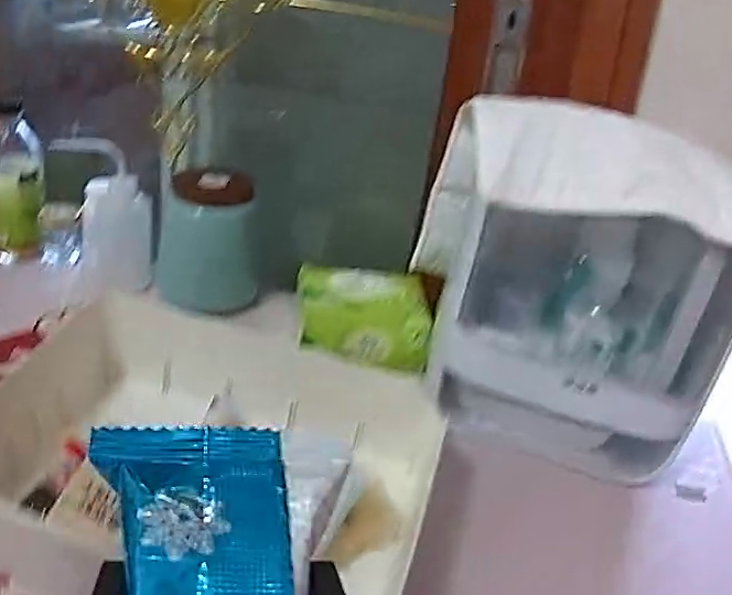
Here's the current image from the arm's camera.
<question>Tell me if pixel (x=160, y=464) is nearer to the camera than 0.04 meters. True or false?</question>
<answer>False</answer>
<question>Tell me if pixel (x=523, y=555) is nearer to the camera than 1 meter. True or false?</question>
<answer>True</answer>
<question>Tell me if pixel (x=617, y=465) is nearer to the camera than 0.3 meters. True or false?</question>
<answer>False</answer>
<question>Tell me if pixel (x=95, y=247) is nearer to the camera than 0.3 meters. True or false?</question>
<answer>False</answer>
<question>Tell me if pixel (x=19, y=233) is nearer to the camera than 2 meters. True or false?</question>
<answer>True</answer>
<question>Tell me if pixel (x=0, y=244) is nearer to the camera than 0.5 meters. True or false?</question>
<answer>False</answer>
